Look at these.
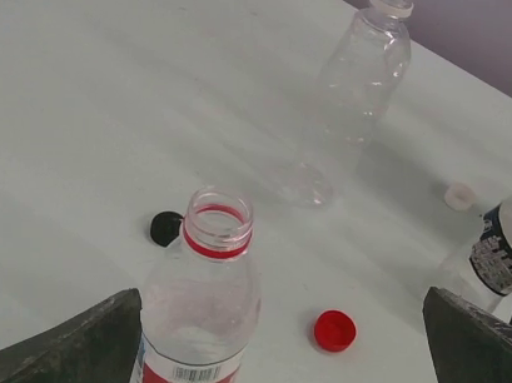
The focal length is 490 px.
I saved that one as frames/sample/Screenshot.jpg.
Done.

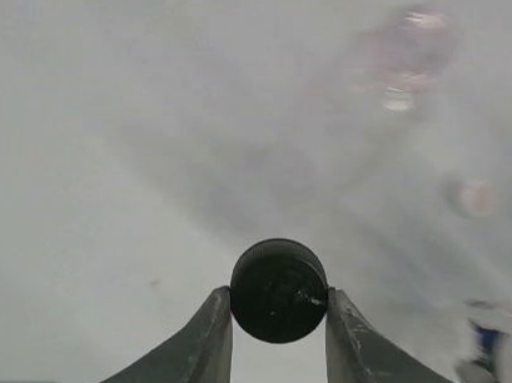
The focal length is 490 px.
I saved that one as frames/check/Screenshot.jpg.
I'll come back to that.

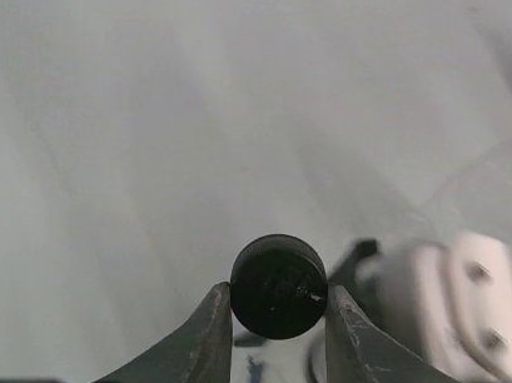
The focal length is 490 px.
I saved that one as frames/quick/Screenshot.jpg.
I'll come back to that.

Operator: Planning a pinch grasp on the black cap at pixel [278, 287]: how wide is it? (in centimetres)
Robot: 2.8
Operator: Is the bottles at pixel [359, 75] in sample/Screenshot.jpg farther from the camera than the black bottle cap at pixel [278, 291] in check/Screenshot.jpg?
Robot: yes
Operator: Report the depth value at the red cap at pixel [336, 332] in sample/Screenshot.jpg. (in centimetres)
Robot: 38.8
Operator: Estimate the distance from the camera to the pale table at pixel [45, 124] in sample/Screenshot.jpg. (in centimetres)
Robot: 45.0
